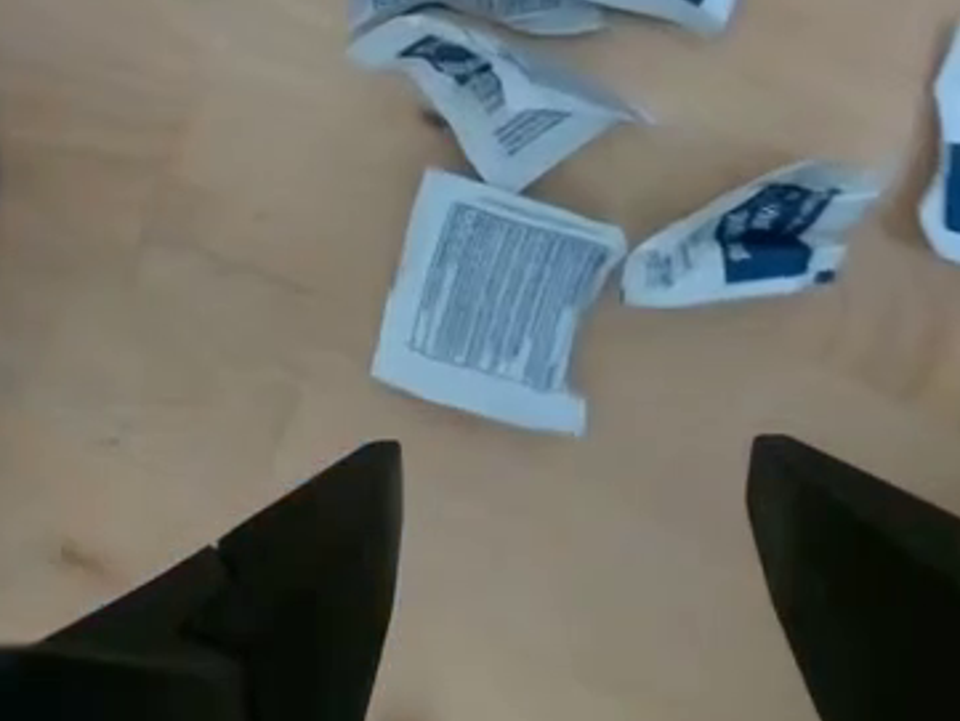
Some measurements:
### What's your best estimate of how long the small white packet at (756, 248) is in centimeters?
5.3cm

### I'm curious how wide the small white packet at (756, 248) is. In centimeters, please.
2.3cm

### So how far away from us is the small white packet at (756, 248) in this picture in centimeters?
17.8cm

